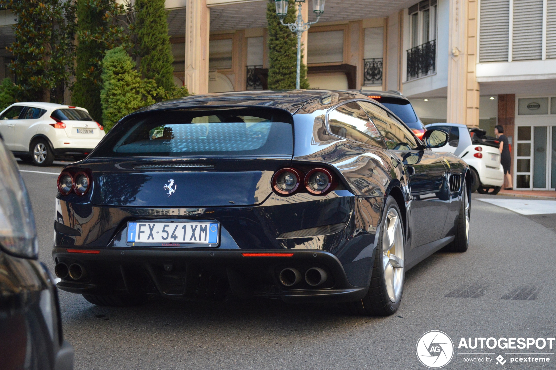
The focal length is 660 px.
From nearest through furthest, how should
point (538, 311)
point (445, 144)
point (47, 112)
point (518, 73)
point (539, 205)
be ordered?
point (538, 311)
point (445, 144)
point (539, 205)
point (47, 112)
point (518, 73)

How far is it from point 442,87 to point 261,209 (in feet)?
71.5

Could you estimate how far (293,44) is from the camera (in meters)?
23.8

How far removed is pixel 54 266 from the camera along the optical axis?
570 cm

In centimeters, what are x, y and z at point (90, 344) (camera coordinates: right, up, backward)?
(-102, -87, -359)

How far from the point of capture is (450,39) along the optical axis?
22969mm

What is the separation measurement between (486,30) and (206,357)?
22.0m

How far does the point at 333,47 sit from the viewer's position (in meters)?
29.8

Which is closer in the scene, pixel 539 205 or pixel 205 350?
pixel 205 350

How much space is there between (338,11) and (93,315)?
25.0 metres

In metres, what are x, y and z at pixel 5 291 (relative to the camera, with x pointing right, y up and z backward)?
(-0.61, -0.24, -1.47)

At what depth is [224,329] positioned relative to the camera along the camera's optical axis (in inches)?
152

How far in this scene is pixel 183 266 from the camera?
3.52m

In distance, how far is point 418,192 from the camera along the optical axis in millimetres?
4891

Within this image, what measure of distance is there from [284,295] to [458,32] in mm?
20997

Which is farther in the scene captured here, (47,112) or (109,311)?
(47,112)

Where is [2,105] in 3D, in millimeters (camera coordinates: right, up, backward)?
(-10504, 3018, -25141)

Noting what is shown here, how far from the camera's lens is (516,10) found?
22.5m

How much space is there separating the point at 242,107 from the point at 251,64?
28.2 m

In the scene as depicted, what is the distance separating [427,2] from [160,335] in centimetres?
2373

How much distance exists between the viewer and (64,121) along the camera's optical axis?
56.1ft

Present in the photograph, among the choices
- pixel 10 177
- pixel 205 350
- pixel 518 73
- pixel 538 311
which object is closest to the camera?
pixel 10 177

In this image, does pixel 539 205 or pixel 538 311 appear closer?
pixel 538 311
